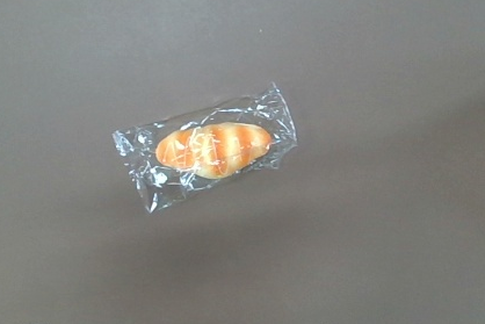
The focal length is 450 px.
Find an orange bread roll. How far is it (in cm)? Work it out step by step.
Position in the image: (212, 150)
Opposite edges: (157, 150), (267, 150)
Size in pixels = 267 - 157 = 110 px
True size ≈ 12.2 cm
Depth = focal length * true size / size in pixels = 450 * 12.2 / 110 = 49.9 cm
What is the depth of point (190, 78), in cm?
50.3
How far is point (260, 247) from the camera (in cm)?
54.3
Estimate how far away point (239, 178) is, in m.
0.525
